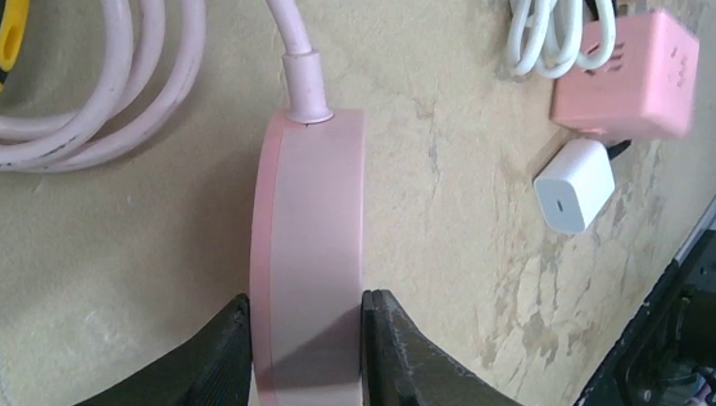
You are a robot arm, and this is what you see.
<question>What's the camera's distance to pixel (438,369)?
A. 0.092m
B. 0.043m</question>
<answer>A.</answer>
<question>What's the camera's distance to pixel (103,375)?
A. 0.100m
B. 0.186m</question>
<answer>B.</answer>
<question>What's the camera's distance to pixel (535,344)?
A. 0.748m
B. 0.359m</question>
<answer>B.</answer>
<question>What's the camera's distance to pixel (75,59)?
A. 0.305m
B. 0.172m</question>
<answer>B.</answer>
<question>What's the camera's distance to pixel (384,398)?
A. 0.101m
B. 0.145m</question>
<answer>A.</answer>
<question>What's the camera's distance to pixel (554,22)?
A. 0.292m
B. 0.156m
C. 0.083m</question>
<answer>A.</answer>
